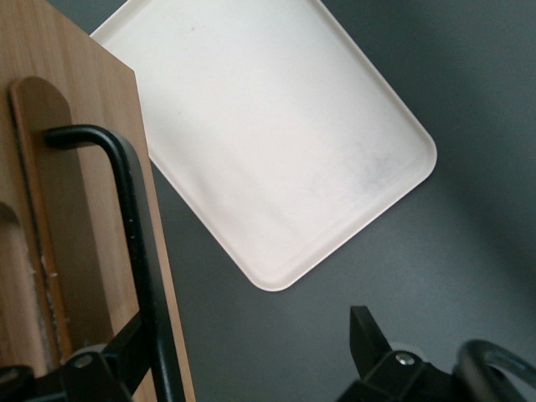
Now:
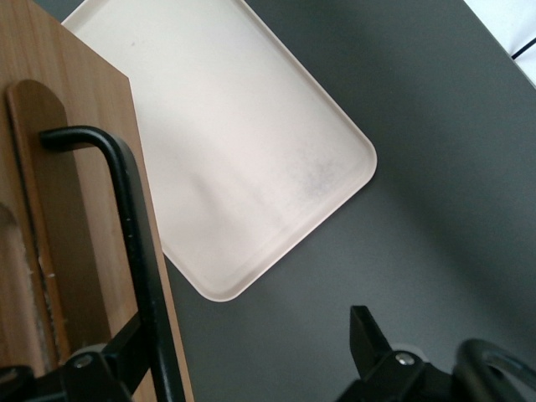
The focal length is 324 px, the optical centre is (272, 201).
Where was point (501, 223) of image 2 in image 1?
out of view
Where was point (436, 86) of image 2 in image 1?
[501, 83]
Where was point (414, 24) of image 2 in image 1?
[483, 18]
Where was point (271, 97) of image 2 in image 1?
[331, 88]
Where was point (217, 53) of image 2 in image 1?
[278, 40]
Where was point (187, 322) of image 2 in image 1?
[236, 309]
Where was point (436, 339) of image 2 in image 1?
[484, 337]
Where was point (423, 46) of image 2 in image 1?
[490, 41]
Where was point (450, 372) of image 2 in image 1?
on the gripper
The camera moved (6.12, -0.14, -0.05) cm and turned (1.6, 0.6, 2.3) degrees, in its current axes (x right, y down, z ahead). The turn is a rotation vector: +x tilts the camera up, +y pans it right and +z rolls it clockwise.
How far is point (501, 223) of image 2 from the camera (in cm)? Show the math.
Match in image 1: out of view, so can't triangulate
Depth ≈ 37.6 cm
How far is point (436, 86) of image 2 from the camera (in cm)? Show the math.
Match in image 1: (501, 83)
Lens distortion: small
Without the rotation = (501, 83) rotated by (-1.6, -0.6, -2.3) degrees = (489, 85)
Parallax in x = 489 - 436 = 53 px
Pixels from centre = 489 - 272 = 217 px
Depth = (focal length * move right - pixels from centre * move ahead) / parallax = (324 * 6.12 - 217 * (-0.05)) / 53 = (1982.88 - (-10.85)) / 53 = 1993.73 / 53 = 37.6 cm
